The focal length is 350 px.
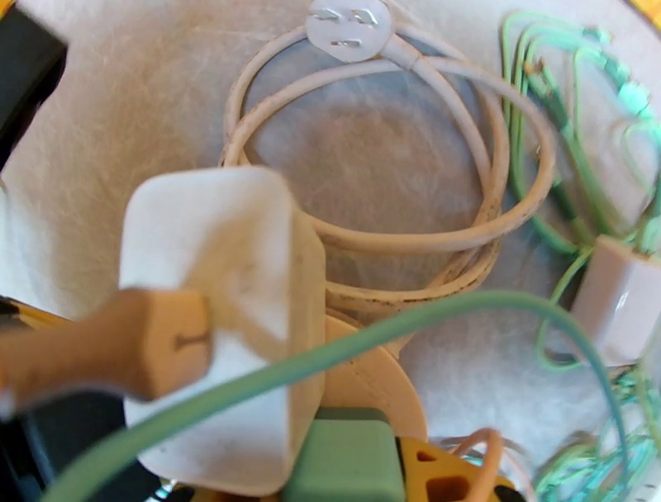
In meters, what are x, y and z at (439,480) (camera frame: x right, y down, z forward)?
(0.022, 0.048, 0.066)

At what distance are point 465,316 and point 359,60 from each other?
0.390ft

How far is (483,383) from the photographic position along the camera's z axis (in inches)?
5.45

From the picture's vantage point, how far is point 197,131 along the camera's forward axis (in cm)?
13.4

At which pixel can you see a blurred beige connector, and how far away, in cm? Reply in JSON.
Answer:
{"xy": [165, 343], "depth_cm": 4.2}

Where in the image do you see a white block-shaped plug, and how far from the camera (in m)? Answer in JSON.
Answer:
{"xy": [215, 314], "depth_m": 0.051}

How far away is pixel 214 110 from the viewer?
13.4 centimetres

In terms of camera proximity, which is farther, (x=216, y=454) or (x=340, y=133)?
(x=340, y=133)

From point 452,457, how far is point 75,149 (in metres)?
0.208

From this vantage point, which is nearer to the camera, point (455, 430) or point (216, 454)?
point (216, 454)

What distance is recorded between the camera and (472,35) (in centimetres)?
13.9

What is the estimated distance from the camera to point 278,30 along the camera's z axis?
13.5 centimetres

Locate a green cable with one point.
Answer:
[397, 330]

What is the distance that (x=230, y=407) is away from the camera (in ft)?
0.157

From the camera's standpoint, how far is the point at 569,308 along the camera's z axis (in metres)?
0.141

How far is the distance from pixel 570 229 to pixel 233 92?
6.68 inches

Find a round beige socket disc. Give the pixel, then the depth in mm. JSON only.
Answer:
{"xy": [372, 388], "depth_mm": 95}

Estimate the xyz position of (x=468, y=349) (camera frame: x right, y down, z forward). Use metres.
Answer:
(0.053, 0.034, 0.138)

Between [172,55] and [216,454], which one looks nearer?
[216,454]

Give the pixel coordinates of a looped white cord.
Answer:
(446, 239)

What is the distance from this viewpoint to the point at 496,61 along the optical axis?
13.9 cm

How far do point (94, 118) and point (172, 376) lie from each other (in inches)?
6.55
